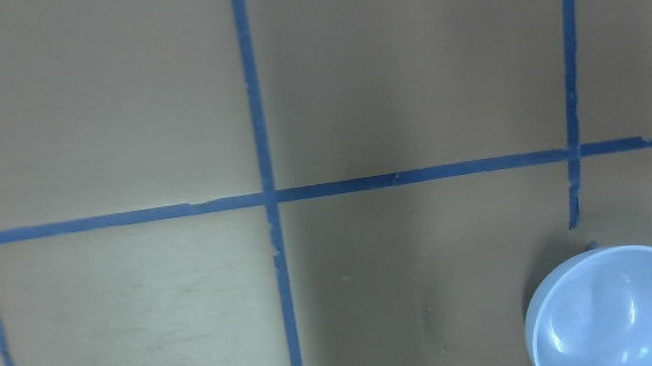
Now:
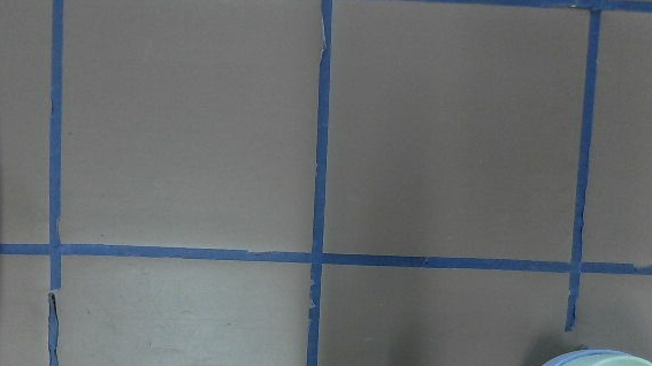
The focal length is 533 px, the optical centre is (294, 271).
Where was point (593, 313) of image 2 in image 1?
[601, 202]
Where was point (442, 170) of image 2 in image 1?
[399, 65]
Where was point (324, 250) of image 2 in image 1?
[277, 187]
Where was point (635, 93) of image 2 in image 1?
out of view
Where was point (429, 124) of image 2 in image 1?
[375, 9]
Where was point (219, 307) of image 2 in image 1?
[172, 274]
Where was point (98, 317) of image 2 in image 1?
[42, 308]
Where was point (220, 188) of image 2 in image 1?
[142, 136]
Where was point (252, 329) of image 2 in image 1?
[215, 291]
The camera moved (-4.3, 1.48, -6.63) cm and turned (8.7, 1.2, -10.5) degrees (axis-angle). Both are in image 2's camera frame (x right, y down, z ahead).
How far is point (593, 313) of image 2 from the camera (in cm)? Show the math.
Match in image 1: (601, 202)
Lens distortion: small
With the camera's turn undone = (601, 202) rotated by (-8.7, -1.2, 10.5) degrees = (586, 338)
Disparity in y = 338 - 313 = 25 px
Pixels from centre = 338 - 271 = 67 px
Depth = (focal length × move down - pixels from centre × move ahead) / disparity = (533 × 1.48 - 67 × (-6.63)) / 25 = (788.84 - (-444.21)) / 25 = 1233.05 / 25 = 49.3 cm
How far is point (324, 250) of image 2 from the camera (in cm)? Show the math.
Match in image 1: (277, 187)
Lens distortion: small
With the camera's turn undone = (277, 187) rotated by (-8.7, -1.2, 10.5) degrees = (274, 265)
Disparity in x = 274 - 324 = -50 px
Pixels from centre = 274 - 294 = -20 px
Depth = (focal length × move right - pixels from centre × move ahead) / disparity = (533 × (-4.3) - (-20) × (-6.63)) / (-50) = (-2291.9 - 132.6) / (-50) = -2424.5 / (-50) = 48.5 cm
